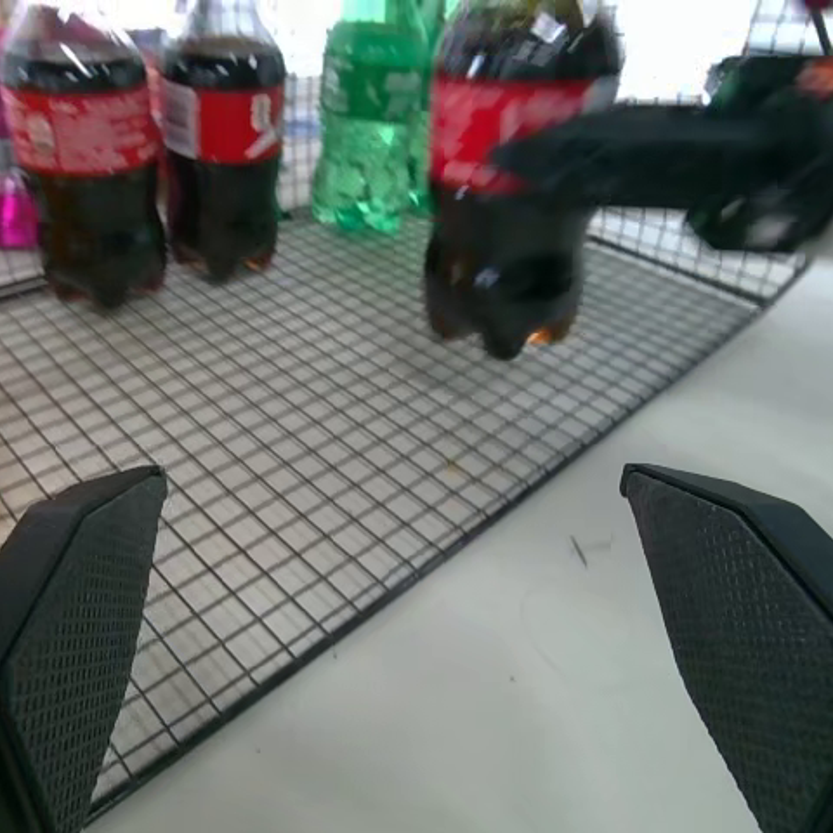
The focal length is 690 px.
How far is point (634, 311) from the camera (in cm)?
37.4
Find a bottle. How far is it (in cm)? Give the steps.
Pixel: (77, 99)
Edge pixels: (18, 163), (159, 137)
Span in the image = sqrt((159 - 18)^2 + (163 - 137)^2) = 143 px
Actual span ≈ 5.9 cm
Depth = focal length * actual span / span in the image = 690 * 5.9 / 143 = 28.5 cm
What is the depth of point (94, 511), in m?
0.078
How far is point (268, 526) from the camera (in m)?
0.233
